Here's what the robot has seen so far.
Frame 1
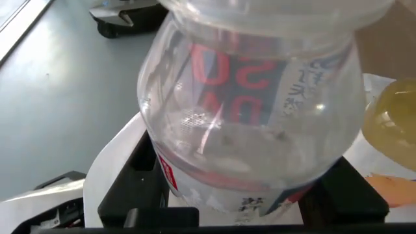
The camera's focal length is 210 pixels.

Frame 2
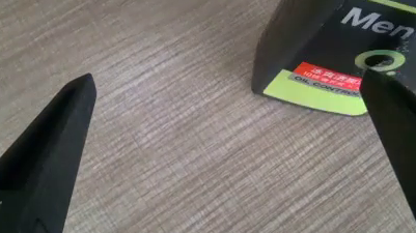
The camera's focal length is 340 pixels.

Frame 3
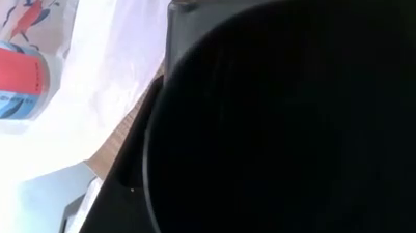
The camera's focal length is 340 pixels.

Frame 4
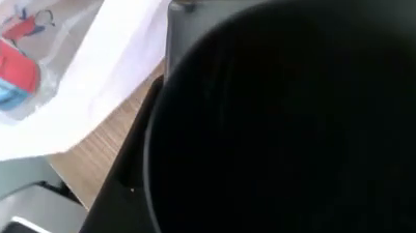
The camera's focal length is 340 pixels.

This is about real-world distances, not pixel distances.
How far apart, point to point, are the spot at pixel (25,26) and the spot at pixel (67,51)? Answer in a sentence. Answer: The spot at pixel (25,26) and the spot at pixel (67,51) sit about 0.06 metres from each other.
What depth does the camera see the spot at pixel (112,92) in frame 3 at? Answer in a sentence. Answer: From where the picture was taken, the spot at pixel (112,92) in frame 3 is about 0.24 metres away.
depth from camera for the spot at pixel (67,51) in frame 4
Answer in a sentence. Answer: Seen from the camera, the spot at pixel (67,51) in frame 4 lies at a depth of 0.34 metres.
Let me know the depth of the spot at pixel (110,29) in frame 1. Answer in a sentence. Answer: The depth of the spot at pixel (110,29) in frame 1 is 1.47 metres.
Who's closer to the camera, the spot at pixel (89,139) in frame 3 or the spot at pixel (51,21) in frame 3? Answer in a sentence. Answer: Of the spot at pixel (89,139) in frame 3 and the spot at pixel (51,21) in frame 3, the one in front from the camera's view is the spot at pixel (89,139) in frame 3.
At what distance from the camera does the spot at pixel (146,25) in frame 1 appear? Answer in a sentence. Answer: From the look of it, the spot at pixel (146,25) in frame 1 is 1.46 metres from the camera.
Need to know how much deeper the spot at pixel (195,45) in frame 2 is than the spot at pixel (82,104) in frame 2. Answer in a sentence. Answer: How much farther the spot at pixel (195,45) in frame 2 is than the spot at pixel (82,104) in frame 2 from the camera: 0.08 metres.
